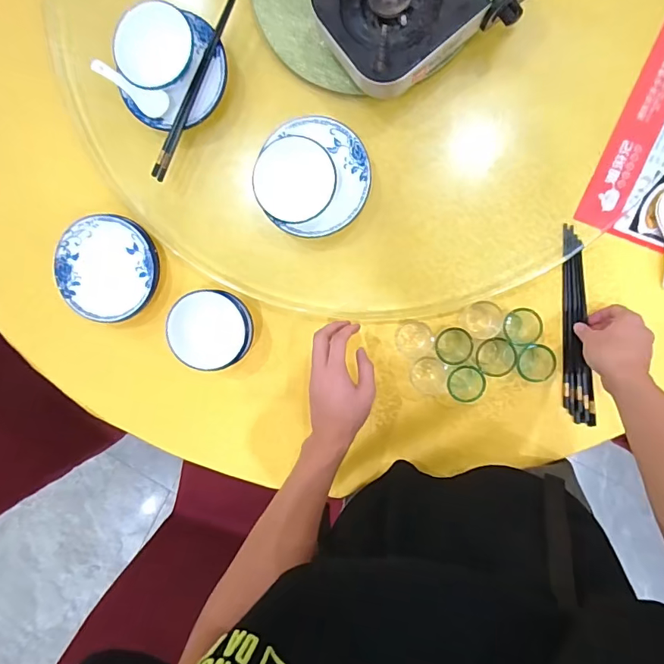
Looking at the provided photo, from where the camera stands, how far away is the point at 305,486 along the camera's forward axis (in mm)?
493

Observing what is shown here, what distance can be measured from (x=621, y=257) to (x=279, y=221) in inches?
19.17

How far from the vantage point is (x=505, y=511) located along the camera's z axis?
1.740 feet

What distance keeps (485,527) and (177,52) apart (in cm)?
78.0

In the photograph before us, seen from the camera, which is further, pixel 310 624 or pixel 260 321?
pixel 260 321

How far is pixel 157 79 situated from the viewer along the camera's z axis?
657mm

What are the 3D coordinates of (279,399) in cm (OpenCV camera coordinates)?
(-8.7, 11.2, 72.4)

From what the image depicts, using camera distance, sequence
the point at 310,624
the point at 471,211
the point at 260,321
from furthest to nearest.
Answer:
the point at 260,321 > the point at 471,211 > the point at 310,624

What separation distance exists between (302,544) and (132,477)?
54.63 inches

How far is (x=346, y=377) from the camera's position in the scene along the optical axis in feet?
1.807

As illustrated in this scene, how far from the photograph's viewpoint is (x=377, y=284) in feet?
2.166

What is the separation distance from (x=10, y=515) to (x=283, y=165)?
188.1cm

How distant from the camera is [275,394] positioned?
28.46 inches

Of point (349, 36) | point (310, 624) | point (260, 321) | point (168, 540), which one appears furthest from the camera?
point (168, 540)

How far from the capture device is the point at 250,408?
73.6 cm

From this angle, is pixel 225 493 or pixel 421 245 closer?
pixel 421 245

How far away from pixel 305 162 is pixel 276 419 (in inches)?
15.92

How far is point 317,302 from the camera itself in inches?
26.37

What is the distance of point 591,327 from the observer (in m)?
0.621

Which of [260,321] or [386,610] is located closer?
[386,610]

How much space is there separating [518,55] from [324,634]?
716 mm

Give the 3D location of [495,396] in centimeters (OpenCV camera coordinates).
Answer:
(24.5, 9.6, 66.0)

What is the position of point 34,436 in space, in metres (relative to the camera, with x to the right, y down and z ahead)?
(-0.627, 0.220, 0.925)
